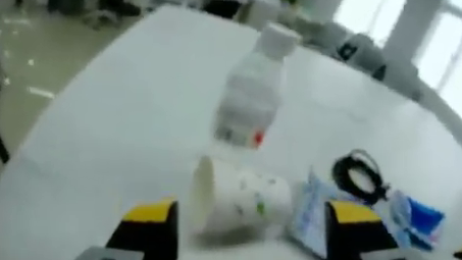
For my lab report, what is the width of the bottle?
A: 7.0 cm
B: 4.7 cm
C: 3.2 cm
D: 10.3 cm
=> B
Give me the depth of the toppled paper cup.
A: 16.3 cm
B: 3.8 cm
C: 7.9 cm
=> A
